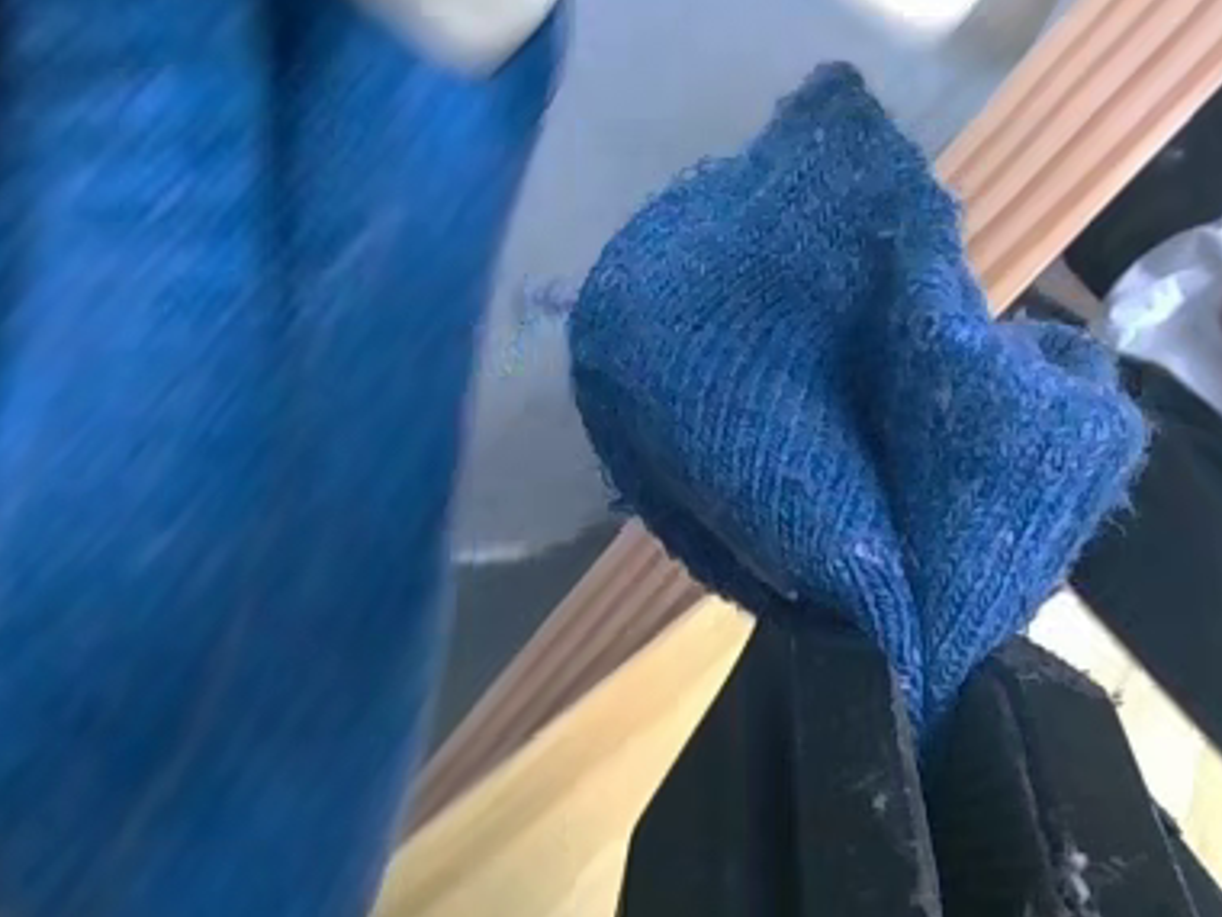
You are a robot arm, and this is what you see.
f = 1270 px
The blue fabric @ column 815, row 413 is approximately 2.9cm in width.
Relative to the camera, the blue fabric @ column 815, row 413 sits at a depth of 8.8cm.
